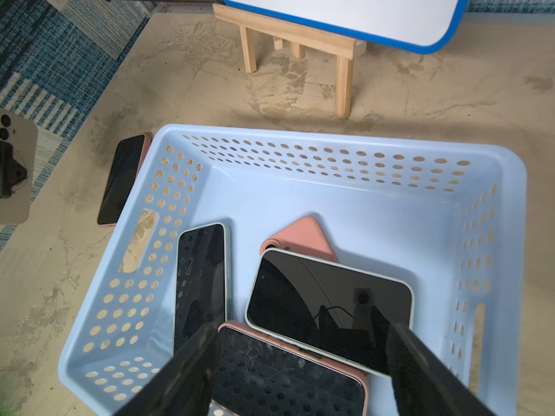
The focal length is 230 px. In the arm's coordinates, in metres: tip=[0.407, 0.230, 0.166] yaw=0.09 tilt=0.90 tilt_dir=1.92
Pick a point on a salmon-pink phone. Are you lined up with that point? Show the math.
Salmon-pink phone: pixel (273, 379)
Where the gripper would land if lowered straight down: (348, 323)
Gap right in the picture ≈ -0.073 m
Gap up in the picture ≈ -0.046 m
Picture right, in the arm's axes = (cos(yaw), sin(yaw)) = (cos(0.09), sin(0.09)) = (0.996, 0.090)
Picture up, in the arm's axes = (-sin(yaw), cos(yaw)) = (-0.090, 0.996)
Move = gap right * picture right + gap up * picture up = -0.073 * (0.996, 0.090) + (-0.046) * (-0.090, 0.996) = (-0.069, -0.052) m
Goal = tip + move = (0.407, 0.230) + (-0.069, -0.052) = (0.338, 0.178) m
Distance to move = sqrt((-0.069)^2 + (-0.052)^2) = 0.086 m
Lined up (within 0.02 m)? 0.086 >= 0.02, so no
